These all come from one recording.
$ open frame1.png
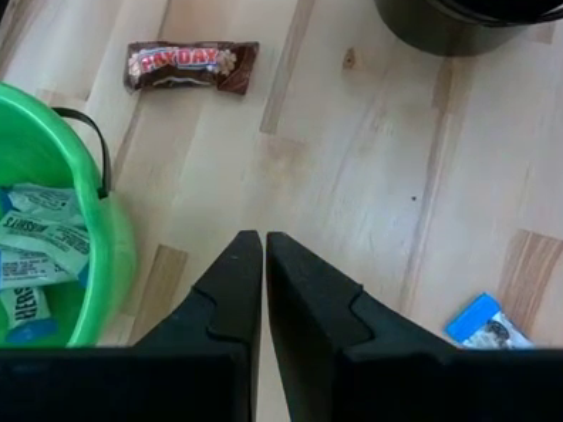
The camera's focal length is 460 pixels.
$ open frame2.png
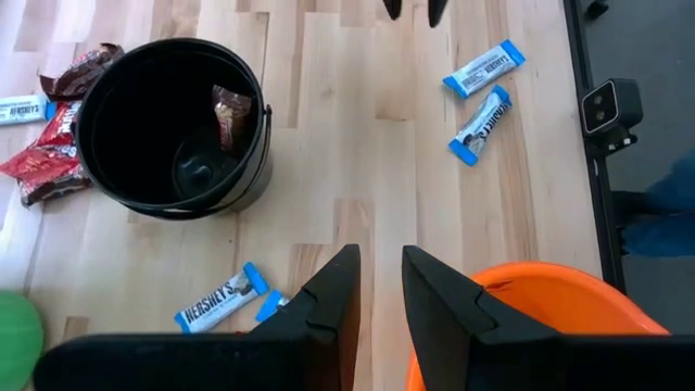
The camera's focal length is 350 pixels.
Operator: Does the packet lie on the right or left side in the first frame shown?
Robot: left
